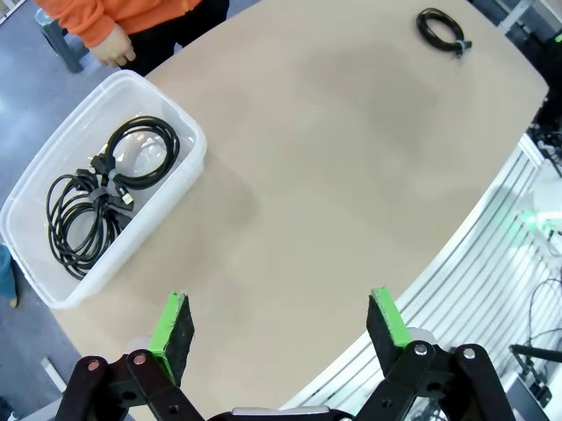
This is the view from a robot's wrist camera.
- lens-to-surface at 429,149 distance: 52.5 centimetres.
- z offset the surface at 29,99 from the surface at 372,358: 88.8 centimetres.
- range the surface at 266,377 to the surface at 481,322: 52.6 centimetres.
